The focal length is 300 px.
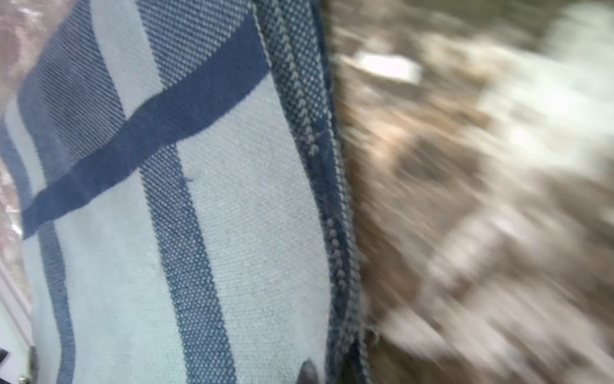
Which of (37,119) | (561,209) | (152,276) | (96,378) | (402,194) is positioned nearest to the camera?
(561,209)

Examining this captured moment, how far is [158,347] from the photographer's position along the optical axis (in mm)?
139

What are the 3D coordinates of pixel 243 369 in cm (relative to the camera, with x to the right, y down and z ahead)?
(-2.5, 6.6, 11.5)

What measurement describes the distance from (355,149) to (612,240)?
0.244 feet

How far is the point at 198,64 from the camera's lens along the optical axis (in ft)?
0.386

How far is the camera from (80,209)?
0.590ft

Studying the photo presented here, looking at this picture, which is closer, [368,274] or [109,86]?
[368,274]

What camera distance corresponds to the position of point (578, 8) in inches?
2.89

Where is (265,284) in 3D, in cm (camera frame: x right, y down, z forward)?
(-1.5, 3.3, 11.0)

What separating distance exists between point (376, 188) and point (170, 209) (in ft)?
0.290

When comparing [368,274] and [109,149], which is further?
[109,149]

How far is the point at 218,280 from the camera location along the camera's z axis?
0.393 feet

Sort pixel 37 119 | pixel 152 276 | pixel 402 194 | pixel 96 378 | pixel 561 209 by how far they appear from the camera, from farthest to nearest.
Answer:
pixel 37 119 → pixel 96 378 → pixel 152 276 → pixel 402 194 → pixel 561 209

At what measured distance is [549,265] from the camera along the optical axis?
0.252ft

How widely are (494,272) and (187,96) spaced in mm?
124

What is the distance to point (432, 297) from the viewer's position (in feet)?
0.306

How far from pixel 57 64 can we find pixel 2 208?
26.5 centimetres

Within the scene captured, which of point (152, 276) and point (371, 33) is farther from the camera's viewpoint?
point (152, 276)

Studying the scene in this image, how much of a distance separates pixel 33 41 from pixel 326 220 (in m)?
0.319

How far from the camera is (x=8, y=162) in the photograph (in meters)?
0.283

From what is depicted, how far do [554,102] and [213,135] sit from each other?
0.109m

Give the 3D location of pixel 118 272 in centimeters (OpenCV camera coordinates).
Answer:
(-9.8, 4.0, 15.6)

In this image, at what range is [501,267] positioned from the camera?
8.3 cm
